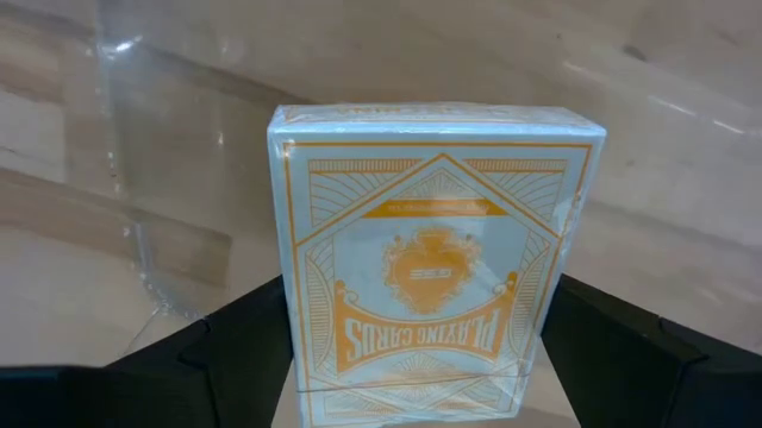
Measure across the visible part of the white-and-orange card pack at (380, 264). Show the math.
Real size ≈ 6.3 cm
Opposite edges: (282, 266), (562, 262)
Size in the image = √((562 − 282)² + (266 − 262)²) = 280 px
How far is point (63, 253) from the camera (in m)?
0.129
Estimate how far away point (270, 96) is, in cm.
10.4
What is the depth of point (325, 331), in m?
0.092
